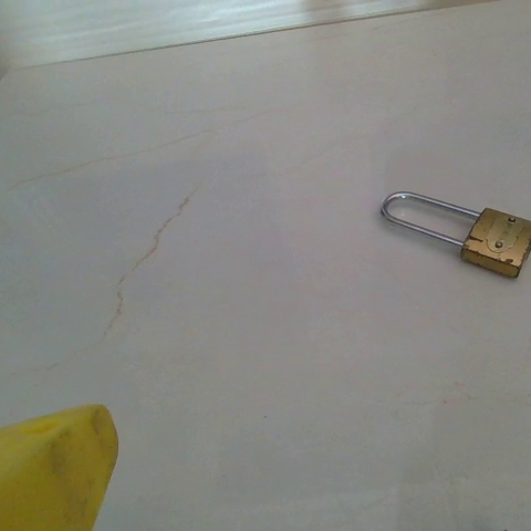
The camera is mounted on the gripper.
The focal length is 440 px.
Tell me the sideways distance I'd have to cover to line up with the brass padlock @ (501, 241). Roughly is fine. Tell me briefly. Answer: Around 75 mm right.
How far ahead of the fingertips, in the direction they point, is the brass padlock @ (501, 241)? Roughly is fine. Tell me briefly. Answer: 106 mm from the fingertips.
